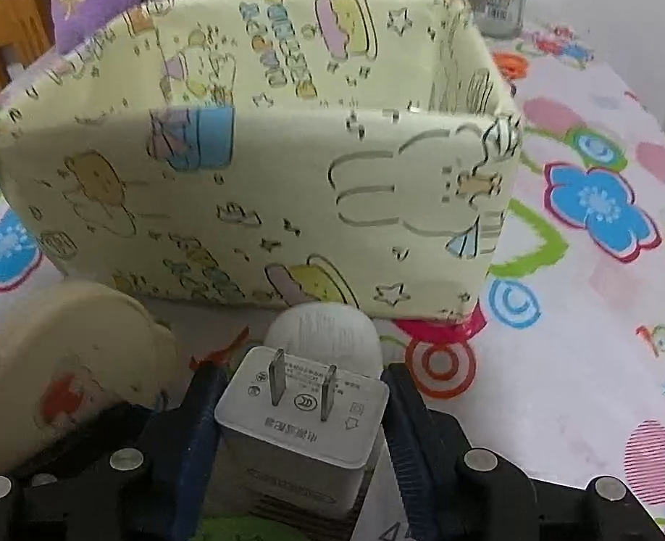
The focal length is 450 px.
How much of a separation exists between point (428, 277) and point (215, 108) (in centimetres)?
9.5

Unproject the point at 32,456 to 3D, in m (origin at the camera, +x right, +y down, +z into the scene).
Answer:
(-0.078, 0.050, 0.091)

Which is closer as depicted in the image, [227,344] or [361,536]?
[361,536]

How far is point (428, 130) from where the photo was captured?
0.12 meters

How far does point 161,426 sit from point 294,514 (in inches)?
3.00

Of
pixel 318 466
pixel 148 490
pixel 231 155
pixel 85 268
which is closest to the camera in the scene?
pixel 148 490

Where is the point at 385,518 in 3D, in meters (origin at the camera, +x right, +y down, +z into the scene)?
(0.016, 0.072, 0.115)

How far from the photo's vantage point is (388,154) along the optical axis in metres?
0.12

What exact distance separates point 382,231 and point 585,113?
10.72 inches

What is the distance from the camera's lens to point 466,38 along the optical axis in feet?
0.54

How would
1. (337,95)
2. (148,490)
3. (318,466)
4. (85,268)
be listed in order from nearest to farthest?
(148,490) < (318,466) < (85,268) < (337,95)

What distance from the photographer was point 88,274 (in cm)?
18.5

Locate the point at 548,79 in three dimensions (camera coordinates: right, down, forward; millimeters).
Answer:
(195, -168, 340)

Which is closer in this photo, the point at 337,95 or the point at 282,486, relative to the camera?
the point at 282,486

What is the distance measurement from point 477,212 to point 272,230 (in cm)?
6.9

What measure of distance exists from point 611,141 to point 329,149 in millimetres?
270

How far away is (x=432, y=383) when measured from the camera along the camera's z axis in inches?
6.73

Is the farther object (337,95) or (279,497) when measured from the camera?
(337,95)

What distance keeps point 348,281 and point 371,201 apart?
0.04 meters

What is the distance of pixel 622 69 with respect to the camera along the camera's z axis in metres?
0.54

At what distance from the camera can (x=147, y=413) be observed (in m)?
0.13

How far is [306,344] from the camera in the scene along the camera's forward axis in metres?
0.16

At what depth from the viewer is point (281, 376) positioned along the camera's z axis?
10.9 centimetres
